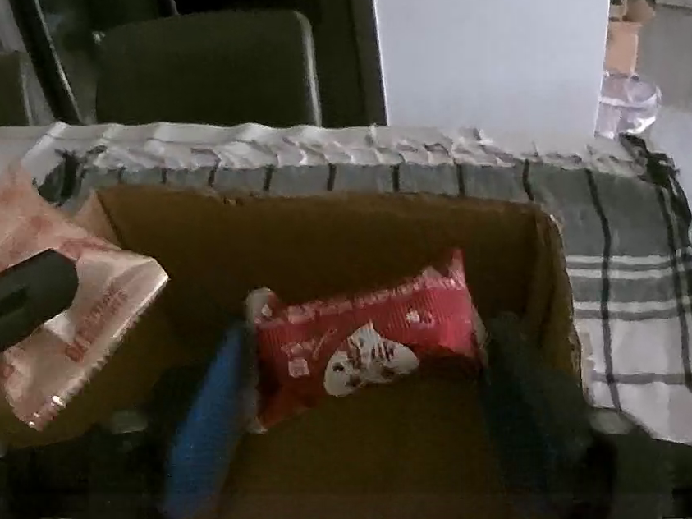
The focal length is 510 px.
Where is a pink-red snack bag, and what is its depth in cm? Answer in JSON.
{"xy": [320, 351], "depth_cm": 10.6}
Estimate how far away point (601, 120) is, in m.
1.407
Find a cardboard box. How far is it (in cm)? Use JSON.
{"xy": [375, 493], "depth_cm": 22.8}
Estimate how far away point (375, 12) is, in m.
1.243
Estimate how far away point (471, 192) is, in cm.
44.2
